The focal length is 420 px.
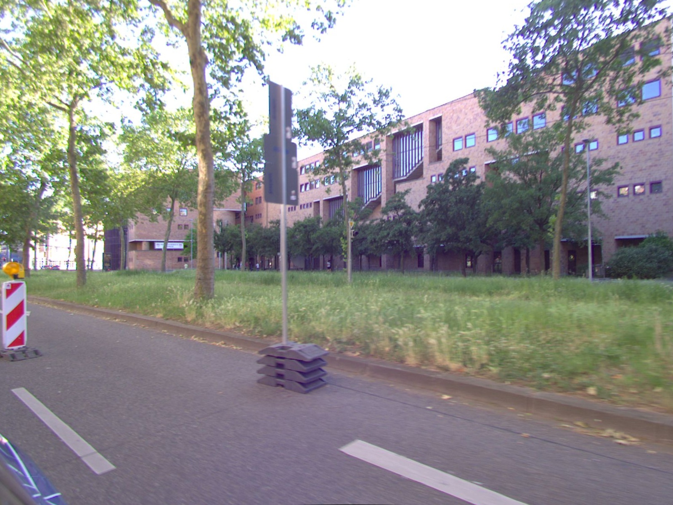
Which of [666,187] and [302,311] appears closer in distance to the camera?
[302,311]

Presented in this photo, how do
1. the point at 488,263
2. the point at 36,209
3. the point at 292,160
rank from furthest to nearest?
the point at 488,263 → the point at 36,209 → the point at 292,160

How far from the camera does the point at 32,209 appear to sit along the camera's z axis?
983 inches

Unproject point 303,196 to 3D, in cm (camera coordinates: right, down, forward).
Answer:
(-618, -1035, 7970)

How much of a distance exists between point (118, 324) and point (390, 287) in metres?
11.1

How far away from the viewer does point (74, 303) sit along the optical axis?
14221 mm

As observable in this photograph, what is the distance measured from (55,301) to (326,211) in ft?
198

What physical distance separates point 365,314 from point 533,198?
81.6 ft

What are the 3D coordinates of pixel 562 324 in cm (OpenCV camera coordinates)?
(347, 108, 633)

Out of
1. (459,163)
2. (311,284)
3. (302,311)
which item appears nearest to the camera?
(302,311)

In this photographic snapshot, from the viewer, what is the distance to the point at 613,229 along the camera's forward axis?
117 feet

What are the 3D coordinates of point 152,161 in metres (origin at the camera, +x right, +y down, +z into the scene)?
(-17.60, -8.48, 40.78)

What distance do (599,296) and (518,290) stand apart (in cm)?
337

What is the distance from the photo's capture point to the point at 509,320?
21.9ft

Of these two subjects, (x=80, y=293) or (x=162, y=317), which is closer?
(x=162, y=317)

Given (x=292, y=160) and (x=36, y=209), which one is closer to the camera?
(x=292, y=160)

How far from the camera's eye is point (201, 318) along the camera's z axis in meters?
9.27

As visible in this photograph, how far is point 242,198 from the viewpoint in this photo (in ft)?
106

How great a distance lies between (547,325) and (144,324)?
27.2 feet

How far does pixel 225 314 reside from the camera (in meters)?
8.68

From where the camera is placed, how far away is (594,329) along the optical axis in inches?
234

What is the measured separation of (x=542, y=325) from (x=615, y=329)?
103cm

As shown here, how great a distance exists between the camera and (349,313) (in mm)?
8143
